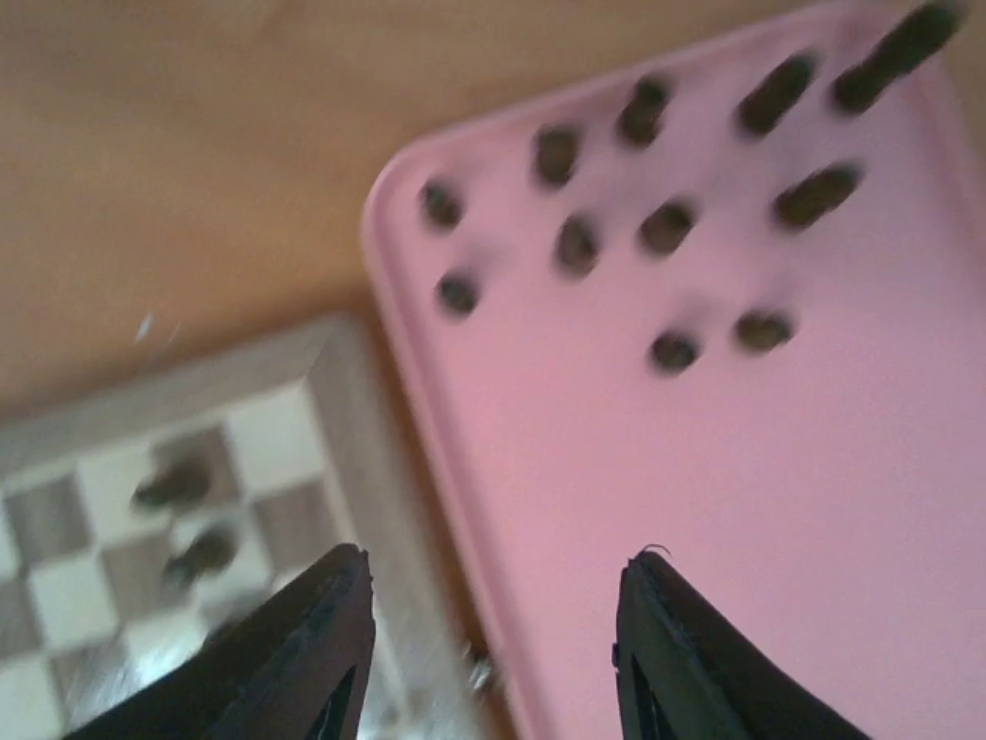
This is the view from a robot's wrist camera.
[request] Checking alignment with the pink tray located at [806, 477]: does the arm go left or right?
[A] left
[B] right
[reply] [B] right
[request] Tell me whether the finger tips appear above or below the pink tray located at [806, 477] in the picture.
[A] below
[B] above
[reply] [A] below
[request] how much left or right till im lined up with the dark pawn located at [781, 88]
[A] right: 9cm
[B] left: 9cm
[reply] [A] right: 9cm
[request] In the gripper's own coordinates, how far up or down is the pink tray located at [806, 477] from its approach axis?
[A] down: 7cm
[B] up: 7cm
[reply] [A] down: 7cm
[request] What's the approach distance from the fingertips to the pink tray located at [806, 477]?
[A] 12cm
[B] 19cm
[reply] [A] 12cm
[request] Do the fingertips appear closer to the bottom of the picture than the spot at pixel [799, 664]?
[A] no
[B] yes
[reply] [A] no
